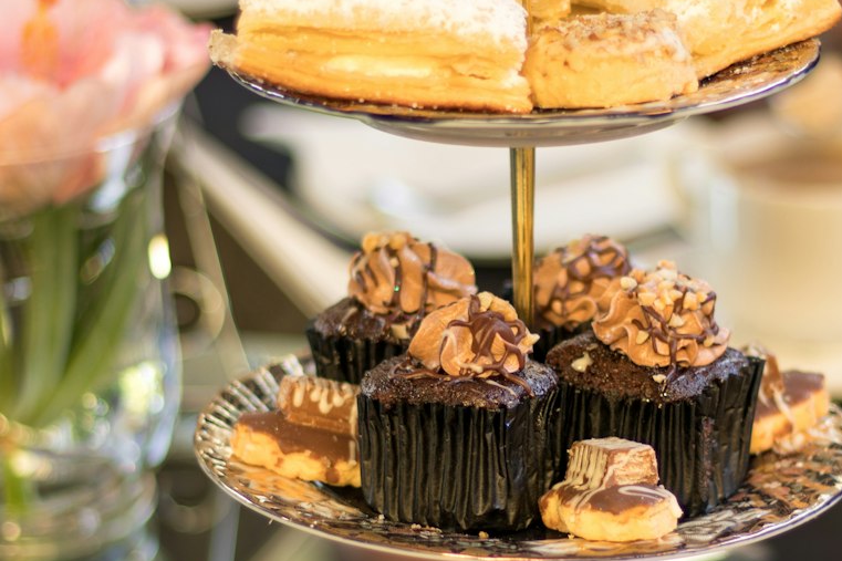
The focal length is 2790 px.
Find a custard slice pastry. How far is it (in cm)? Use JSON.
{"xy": [377, 33], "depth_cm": 81.4}
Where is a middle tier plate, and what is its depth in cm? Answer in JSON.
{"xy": [355, 526], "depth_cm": 85.5}
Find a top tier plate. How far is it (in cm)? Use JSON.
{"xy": [565, 120], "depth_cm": 79.5}
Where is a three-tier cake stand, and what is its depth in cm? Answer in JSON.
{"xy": [525, 556], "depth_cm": 83.2}
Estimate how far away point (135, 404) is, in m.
1.171
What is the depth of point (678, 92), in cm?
81.6
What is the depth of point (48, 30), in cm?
108.2
